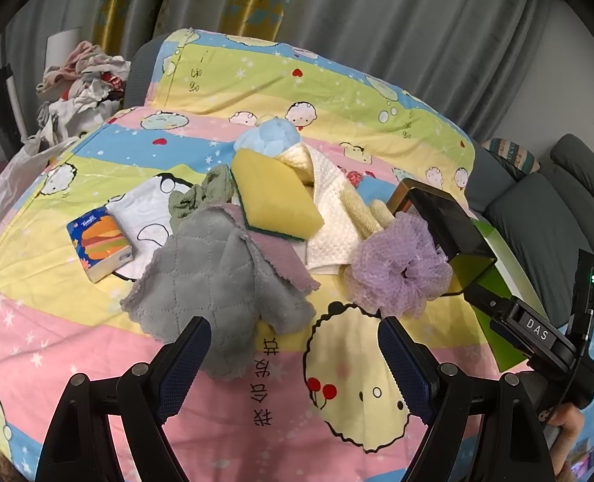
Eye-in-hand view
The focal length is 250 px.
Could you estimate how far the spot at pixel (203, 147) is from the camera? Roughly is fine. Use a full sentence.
From the look of it, the spot at pixel (203, 147) is 36 centimeters from the camera.
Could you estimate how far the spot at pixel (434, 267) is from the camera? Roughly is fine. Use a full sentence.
From the look of it, the spot at pixel (434, 267) is 22 centimeters from the camera.
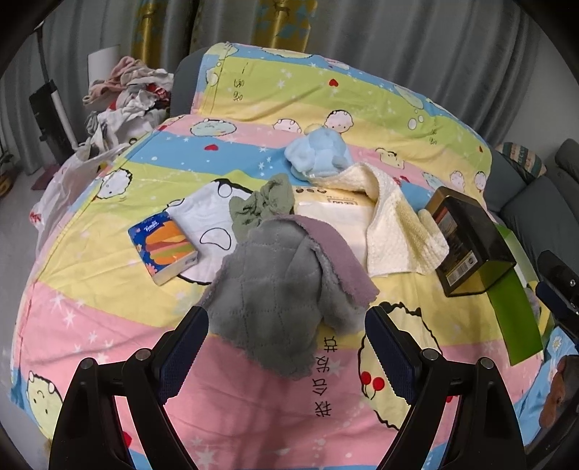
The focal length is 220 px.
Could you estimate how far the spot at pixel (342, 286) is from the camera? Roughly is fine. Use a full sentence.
From the look of it, the spot at pixel (342, 286) is 17 centimeters from the camera.
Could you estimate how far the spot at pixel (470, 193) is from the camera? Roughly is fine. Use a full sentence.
From the look of it, the spot at pixel (470, 193) is 53 centimeters from the camera.
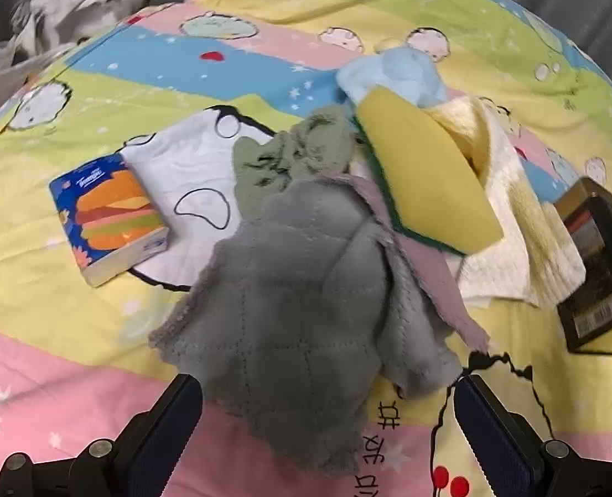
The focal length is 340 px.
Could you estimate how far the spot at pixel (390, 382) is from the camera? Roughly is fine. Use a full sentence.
From the look of it, the spot at pixel (390, 382) is 17 centimeters from the camera.
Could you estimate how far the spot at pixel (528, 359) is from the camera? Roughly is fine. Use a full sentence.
From the look of it, the spot at pixel (528, 359) is 20 centimeters from the camera.
